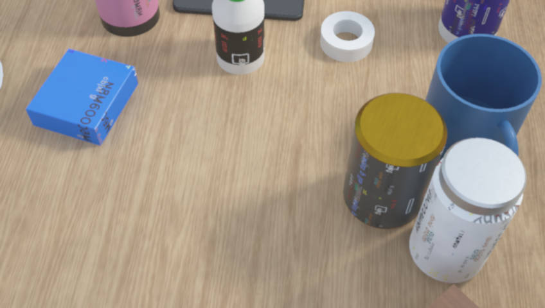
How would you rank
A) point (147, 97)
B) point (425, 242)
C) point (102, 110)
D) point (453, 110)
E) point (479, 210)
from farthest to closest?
point (147, 97) > point (102, 110) > point (453, 110) > point (425, 242) > point (479, 210)

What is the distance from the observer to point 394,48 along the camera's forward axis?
73.6 cm

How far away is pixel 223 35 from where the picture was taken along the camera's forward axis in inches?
26.46

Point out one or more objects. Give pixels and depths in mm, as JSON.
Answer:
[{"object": "jar", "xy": [466, 208], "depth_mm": 483}, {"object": "can", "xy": [393, 159], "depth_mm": 522}, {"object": "mug", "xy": [484, 85], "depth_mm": 671}]

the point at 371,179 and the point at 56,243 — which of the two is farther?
the point at 56,243

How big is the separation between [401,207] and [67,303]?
294 mm

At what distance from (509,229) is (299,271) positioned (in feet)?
0.64

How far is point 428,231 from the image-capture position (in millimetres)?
537

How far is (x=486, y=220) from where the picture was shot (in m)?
0.49

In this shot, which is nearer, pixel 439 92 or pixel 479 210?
pixel 479 210

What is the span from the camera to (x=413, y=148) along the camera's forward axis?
1.728 feet

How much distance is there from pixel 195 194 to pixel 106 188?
3.31 inches

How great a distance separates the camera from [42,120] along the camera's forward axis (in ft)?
2.16

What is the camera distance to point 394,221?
23.42 inches

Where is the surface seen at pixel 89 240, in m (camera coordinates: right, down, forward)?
(-0.164, 0.078, 0.603)

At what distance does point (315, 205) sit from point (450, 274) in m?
0.14

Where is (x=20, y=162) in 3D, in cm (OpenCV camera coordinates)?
(-24.3, 0.8, 65.0)

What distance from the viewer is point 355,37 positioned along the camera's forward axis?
0.74 metres
